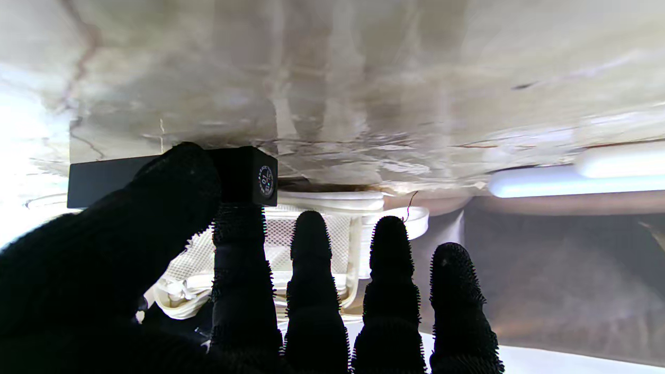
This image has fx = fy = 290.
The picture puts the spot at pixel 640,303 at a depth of 14.1 in.
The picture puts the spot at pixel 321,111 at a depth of 2.6 in.
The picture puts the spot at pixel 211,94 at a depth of 2.2 in.
